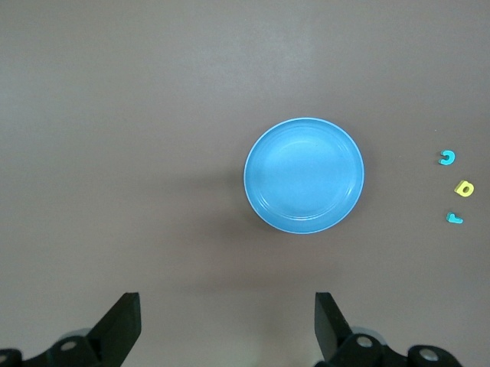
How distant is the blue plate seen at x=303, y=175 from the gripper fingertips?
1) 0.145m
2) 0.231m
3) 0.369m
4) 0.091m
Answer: 3)
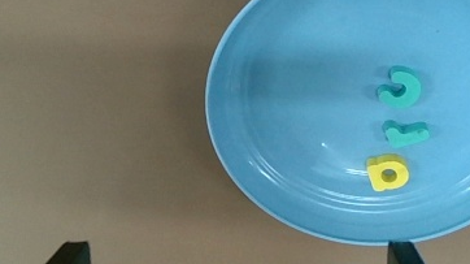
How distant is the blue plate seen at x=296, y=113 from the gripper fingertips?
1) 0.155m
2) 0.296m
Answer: 1)
